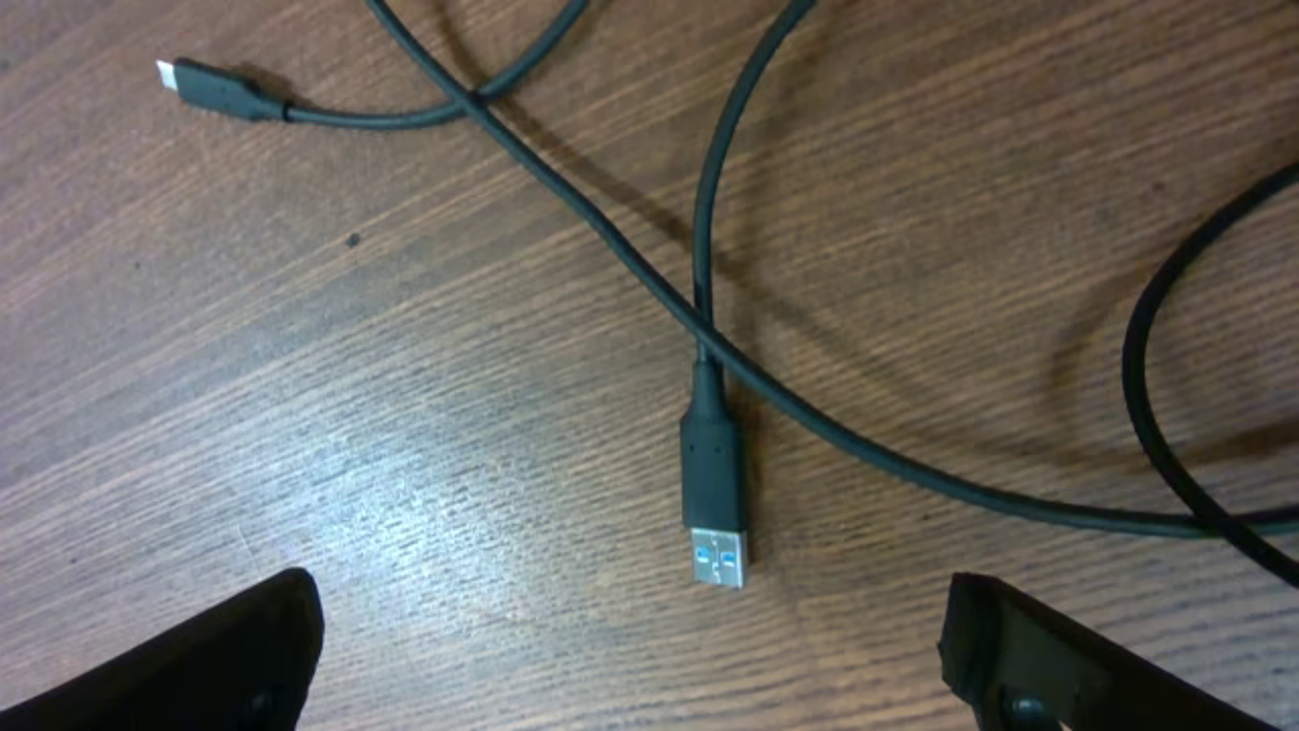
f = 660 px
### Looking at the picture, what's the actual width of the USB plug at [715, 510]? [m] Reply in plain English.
Side to side, the width of the USB plug at [715, 510] is about 0.013 m.

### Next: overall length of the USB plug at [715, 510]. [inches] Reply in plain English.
The physical length of the USB plug at [715, 510] comes to roughly 1.9 in.

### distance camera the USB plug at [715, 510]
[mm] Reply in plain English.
The camera sees the USB plug at [715, 510] at a depth of 143 mm.

